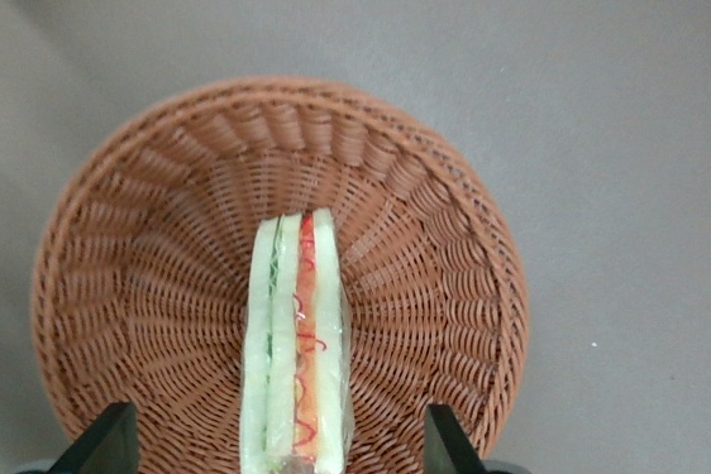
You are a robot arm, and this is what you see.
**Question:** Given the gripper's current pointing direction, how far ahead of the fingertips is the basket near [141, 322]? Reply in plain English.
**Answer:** The remaining forward travel before the fingers are even with the basket near [141, 322] is 0.166m.

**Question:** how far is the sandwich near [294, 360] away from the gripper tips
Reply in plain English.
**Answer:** The gap from the gripper tips to the sandwich near [294, 360] is around 0.079m.

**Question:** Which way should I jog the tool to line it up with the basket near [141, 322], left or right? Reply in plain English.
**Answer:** With respect to the fingers, the basket near [141, 322] is located on the left.

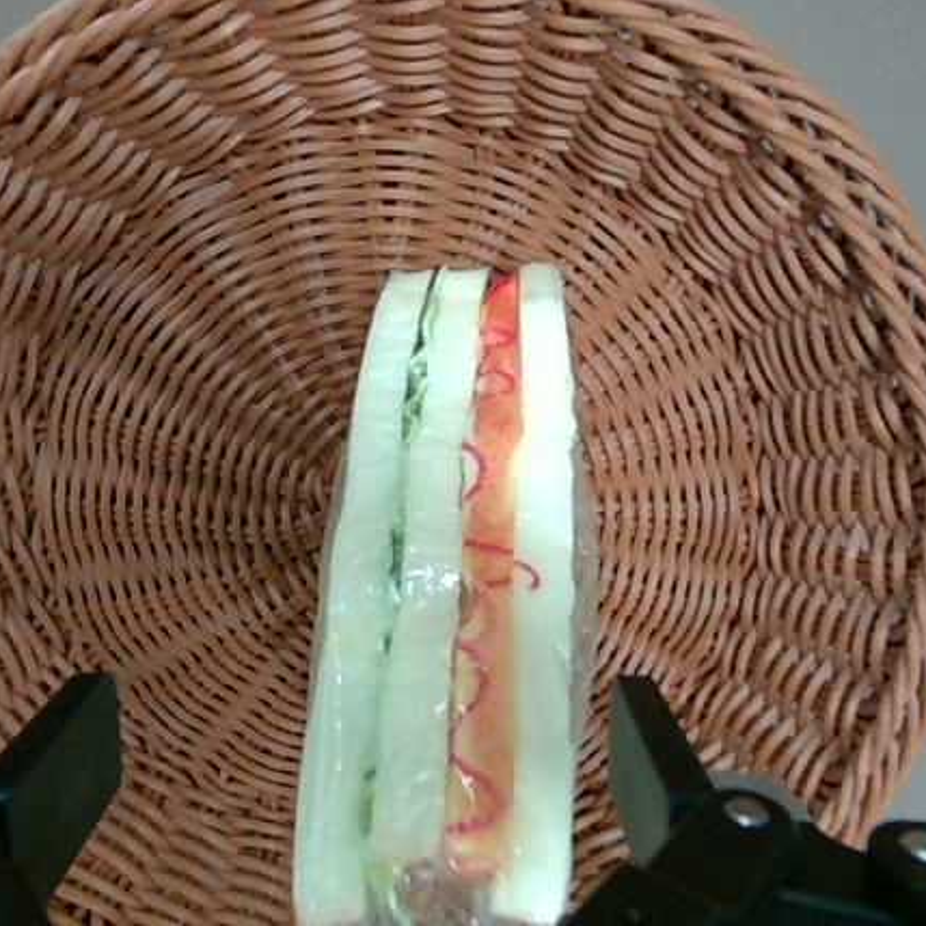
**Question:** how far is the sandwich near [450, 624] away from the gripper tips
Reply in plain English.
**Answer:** The gap from the gripper tips to the sandwich near [450, 624] is around 0.021m.

